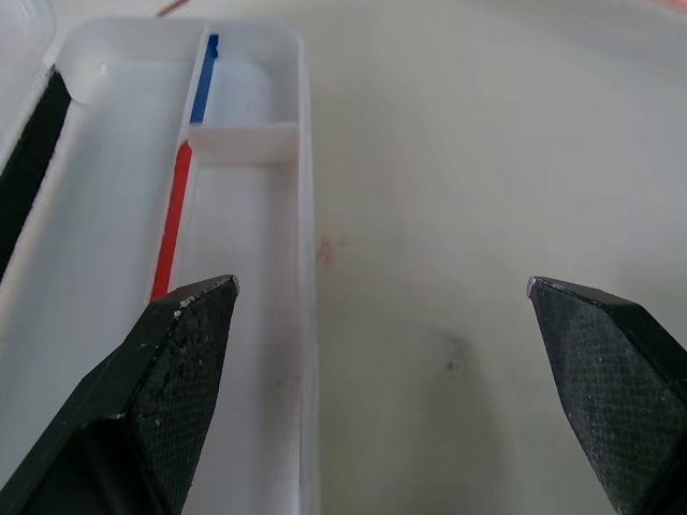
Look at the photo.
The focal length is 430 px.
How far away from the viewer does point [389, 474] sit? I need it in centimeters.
9.1
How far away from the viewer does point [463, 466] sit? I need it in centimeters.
9.5
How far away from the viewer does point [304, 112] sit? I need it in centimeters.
13.3
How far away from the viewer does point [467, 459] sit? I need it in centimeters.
9.6
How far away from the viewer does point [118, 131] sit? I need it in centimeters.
14.2
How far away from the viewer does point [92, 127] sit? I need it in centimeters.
14.2
